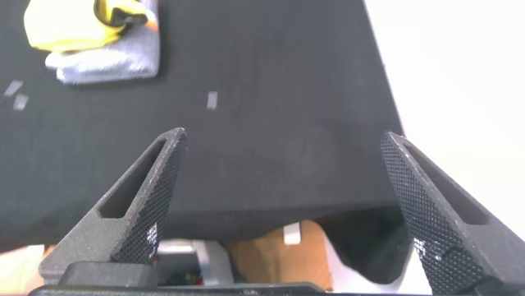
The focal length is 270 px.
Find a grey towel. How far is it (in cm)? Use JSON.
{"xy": [126, 60], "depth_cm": 42.7}
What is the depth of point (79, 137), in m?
0.406
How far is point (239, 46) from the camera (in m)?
0.474
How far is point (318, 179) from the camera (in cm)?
37.0
